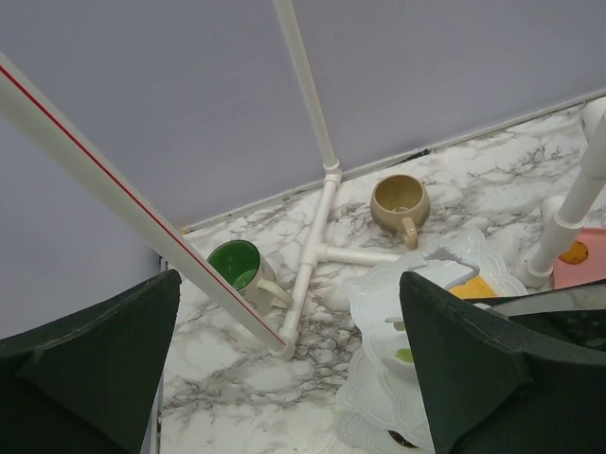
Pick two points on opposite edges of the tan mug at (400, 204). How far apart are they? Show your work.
True size ~ 10.2 cm
Opposite edges: (391, 231), (410, 176)
Size in the image = sqrt((410 - 391)**2 + (231 - 176)**2) = 58 px
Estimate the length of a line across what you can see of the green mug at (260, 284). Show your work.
True size ~ 15.5 cm
Opposite edges: (221, 244), (284, 308)
Size in the image = sqrt((284 - 221)**2 + (308 - 244)**2) = 90 px
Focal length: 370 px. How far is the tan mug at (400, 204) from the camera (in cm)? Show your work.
Depth = focal length * true size / size in the image = 370 * 10.2 / 58 = 65.1 cm
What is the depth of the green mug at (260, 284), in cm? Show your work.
Depth = focal length * true size / size in the image = 370 * 15.5 / 90 = 63.7 cm
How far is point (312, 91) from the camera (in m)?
0.613
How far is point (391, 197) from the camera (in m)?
0.669
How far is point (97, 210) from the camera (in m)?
0.695
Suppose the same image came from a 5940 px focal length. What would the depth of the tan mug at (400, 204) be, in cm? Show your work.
Depth = focal length * true size / size in the image = 5940 * 10.2 / 58 = 1044.6 cm
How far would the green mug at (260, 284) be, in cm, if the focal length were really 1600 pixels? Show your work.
Depth = focal length * true size / size in the image = 1600 * 15.5 / 90 = 275.6 cm
